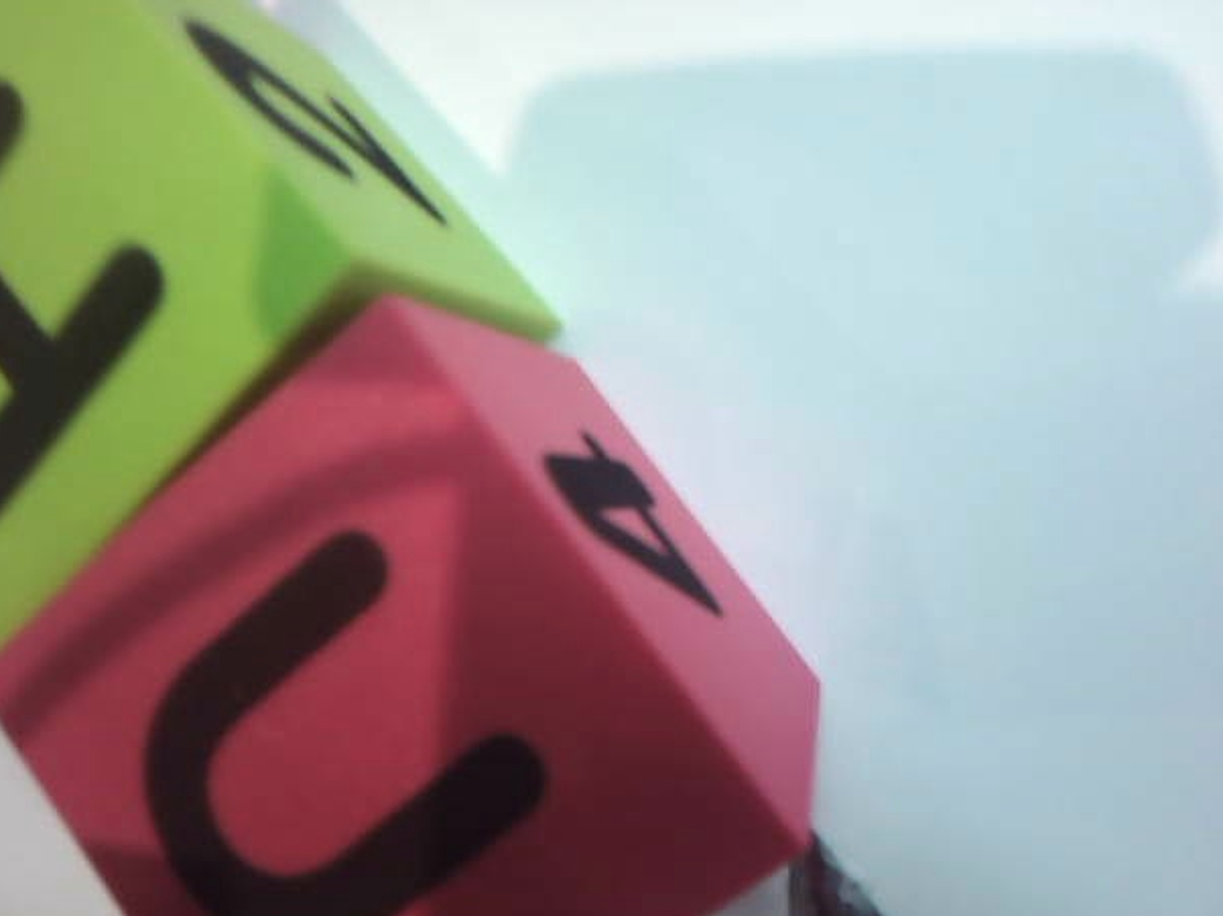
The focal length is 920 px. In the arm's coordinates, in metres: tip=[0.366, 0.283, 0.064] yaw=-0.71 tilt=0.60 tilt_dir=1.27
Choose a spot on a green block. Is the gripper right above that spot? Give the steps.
Green block: pixel (187, 202)
Spot straight below the gripper: (534, 843)
Offset right in the picture ≈ -0.018 m
Offset up in the picture ≈ 0.060 m
Picture right, in the arm's axes = (cos(yaw), sin(yaw)) = (cos(-0.71), sin(-0.71)) = (0.758, -0.652)
Picture up, in the arm's axes = (-sin(yaw), cos(yaw)) = (0.652, 0.758)
Move = offset right * picture right + offset up * picture up = -0.018 * (0.758, -0.652) + 0.060 * (0.652, 0.758) = (0.025, 0.057) m
Target = tip + move = (0.366, 0.283) + (0.025, 0.057) = (0.391, 0.340) m
Length of the move = sqrt(0.025^2 + 0.057^2) = 0.062 m
Lined up (within 0.02 m)? 0.062 >= 0.02, so no
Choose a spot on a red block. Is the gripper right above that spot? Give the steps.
Red block: pixel (417, 691)
Spot straight below the gripper: (534, 843)
Offset right in the picture ≈ 0.001 m
Offset up in the picture ≈ 0.022 m
Picture right, in the arm's axes = (cos(yaw), sin(yaw)) = (cos(-0.71), sin(-0.71)) = (0.758, -0.652)
Picture up, in the arm's axes = (-sin(yaw), cos(yaw)) = (0.652, 0.758)
Move = offset right * picture right + offset up * picture up = 0.001 * (0.758, -0.652) + 0.022 * (0.652, 0.758) = (0.015, 0.016) m
Target = tip + move = (0.366, 0.283) + (0.015, 0.016) = (0.381, 0.299) m
Length of the move = sqrt(0.015^2 + 0.016^2) = 0.022 m
Lined up (within 0.02 m)? 0.022 >= 0.02, so no
